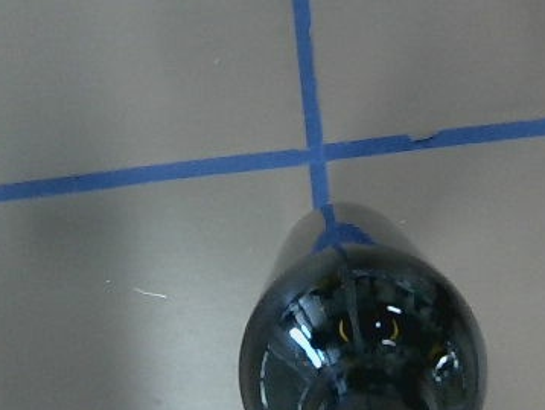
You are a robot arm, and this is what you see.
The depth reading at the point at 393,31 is 0.40 m.
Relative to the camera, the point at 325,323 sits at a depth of 0.19 m.
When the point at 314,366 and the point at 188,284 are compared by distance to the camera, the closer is the point at 314,366.
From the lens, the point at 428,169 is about 0.40 m away.
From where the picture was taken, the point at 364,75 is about 0.40 m away.
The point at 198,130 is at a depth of 0.41 m.
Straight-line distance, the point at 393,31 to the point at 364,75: 0.03 m.
